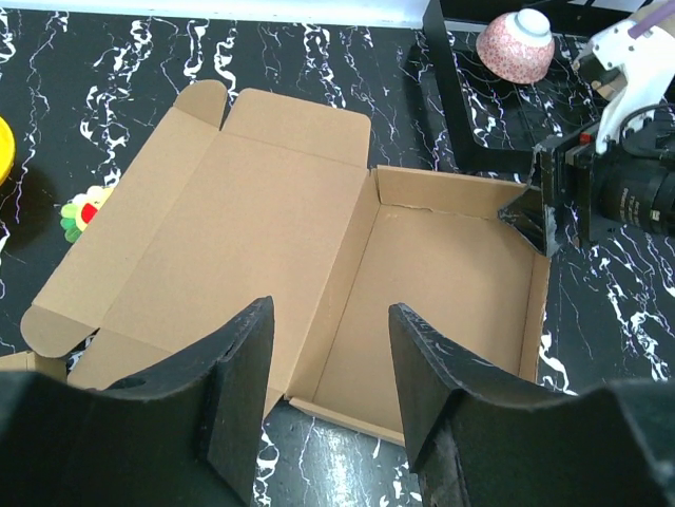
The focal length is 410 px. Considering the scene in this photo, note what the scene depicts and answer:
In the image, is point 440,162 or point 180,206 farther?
point 440,162

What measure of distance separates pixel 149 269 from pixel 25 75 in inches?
12.26

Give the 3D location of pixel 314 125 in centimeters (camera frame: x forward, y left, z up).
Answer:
(45.8, 2.7, 14.7)

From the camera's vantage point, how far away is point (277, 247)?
40.1 centimetres

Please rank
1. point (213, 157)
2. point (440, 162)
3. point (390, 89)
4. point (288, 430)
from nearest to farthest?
point (288, 430)
point (213, 157)
point (440, 162)
point (390, 89)

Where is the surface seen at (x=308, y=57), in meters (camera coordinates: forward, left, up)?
(0.575, 0.043, 0.281)

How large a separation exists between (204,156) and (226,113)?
0.090 meters

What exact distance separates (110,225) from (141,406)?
0.402 meters

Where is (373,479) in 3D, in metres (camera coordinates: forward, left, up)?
(0.378, -0.032, -0.205)

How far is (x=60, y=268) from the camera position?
14.80 inches

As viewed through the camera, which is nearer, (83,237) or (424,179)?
(83,237)

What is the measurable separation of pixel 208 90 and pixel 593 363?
54.4 cm

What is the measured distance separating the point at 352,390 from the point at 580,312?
0.976 ft

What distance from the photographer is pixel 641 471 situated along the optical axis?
33 millimetres

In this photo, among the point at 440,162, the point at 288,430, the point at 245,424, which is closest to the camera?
the point at 245,424

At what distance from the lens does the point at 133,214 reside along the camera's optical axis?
0.408m

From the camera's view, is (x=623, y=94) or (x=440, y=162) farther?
(x=440, y=162)

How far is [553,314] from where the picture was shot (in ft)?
1.585

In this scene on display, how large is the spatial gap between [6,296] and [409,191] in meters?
0.417

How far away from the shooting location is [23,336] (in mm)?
359

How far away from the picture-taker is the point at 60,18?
1.723 ft

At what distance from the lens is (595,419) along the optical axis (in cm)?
3.7

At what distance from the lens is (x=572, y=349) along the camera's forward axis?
0.469 m
